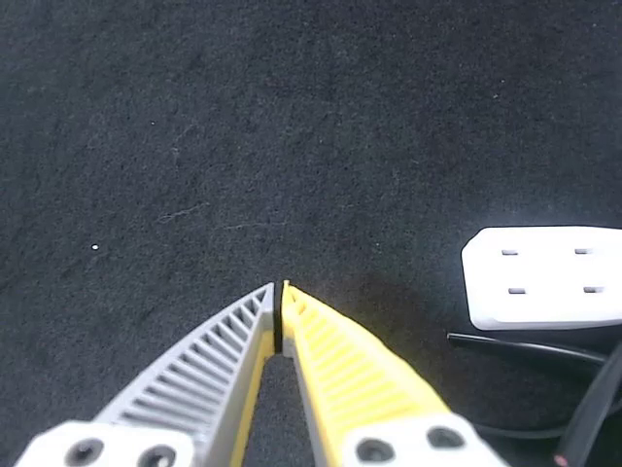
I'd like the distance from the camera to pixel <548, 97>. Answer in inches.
approx. 6.7 in
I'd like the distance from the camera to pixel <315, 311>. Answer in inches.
approx. 4.5 in
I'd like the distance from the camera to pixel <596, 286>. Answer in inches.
approx. 5.2 in
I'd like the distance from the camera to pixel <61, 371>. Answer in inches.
approx. 6.7 in
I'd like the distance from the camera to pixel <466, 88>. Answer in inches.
approx. 6.9 in
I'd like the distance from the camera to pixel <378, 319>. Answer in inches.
approx. 6.2 in
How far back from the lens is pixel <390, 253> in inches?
approx. 6.4 in
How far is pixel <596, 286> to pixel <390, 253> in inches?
approx. 2.5 in
